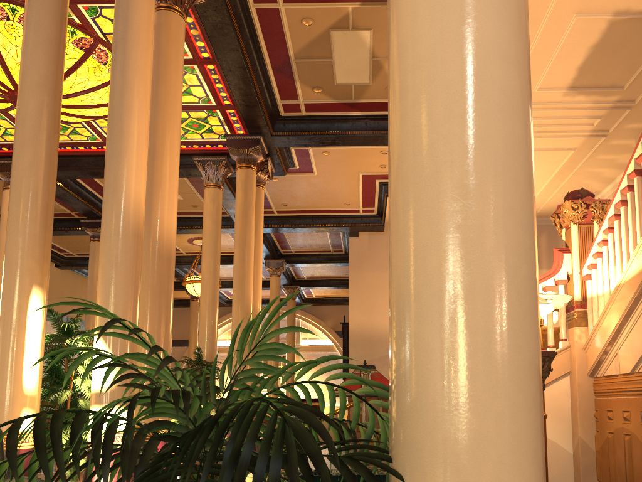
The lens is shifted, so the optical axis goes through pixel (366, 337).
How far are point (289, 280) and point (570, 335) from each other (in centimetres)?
1688

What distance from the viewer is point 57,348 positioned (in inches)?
207

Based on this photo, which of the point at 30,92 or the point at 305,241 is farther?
the point at 305,241

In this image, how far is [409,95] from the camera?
1253 mm

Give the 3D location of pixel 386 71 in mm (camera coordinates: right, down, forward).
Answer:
(292, -4114, 8428)

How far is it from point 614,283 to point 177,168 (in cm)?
452

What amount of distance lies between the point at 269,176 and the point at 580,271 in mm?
7102

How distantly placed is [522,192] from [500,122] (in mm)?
160

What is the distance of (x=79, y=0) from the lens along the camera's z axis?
681 cm

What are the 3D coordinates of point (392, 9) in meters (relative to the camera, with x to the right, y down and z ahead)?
(0.06, -0.81, 1.34)

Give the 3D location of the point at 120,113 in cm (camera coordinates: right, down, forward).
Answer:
(-218, -199, 482)

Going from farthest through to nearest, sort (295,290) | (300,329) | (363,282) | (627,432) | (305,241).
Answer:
(295,290), (305,241), (363,282), (627,432), (300,329)

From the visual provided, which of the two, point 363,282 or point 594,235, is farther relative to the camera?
point 363,282

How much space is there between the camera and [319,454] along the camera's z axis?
100 centimetres

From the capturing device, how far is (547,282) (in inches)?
220

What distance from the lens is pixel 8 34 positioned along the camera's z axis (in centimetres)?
699

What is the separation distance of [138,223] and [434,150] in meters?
4.25

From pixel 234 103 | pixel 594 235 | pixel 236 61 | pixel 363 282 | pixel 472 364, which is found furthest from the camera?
pixel 363 282

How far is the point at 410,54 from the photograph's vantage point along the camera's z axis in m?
1.26

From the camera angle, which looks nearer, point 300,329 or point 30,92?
point 300,329

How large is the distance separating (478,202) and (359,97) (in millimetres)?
8808

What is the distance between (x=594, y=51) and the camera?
26.8 ft

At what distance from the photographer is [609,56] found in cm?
831
